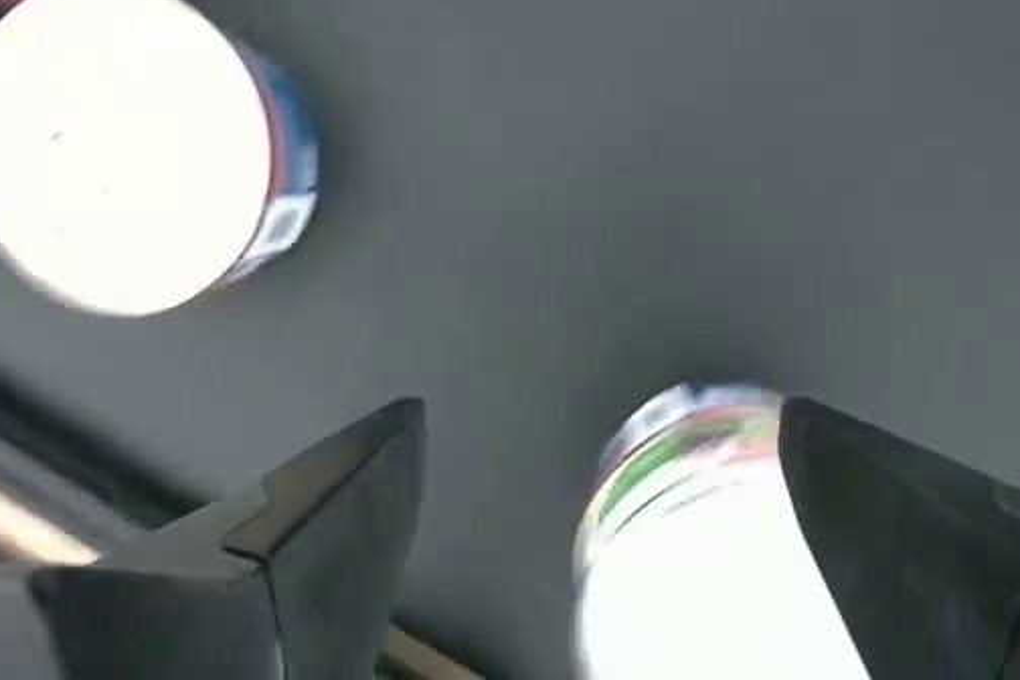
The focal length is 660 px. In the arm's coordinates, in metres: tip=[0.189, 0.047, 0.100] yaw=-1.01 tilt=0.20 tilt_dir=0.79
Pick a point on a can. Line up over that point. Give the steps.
Can: pixel (140, 162)
Spot straight below the gripper: (586, 328)
Offset right in the image ≈ -0.120 m
Offset up in the image ≈ 0.051 m
Image right, in the arm's axes = (cos(yaw), sin(yaw)) = (cos(-1.01), sin(-1.01)) = (0.532, -0.847)
Image up, in the arm's axes = (-sin(yaw), cos(yaw)) = (0.847, 0.532)
Move = offset right × image right + offset up × image up = -0.120 × (0.532, -0.847) + 0.051 × (0.847, 0.532) = (-0.021, 0.129) m
New position = tip + move = (0.189, 0.047) + (-0.021, 0.129) = (0.168, 0.176) m
Length of the move = √((-0.021)² + 0.129²) = 0.131 m
Lined up before moving (within 0.02 m)? 0.131 ≥ 0.02, so no
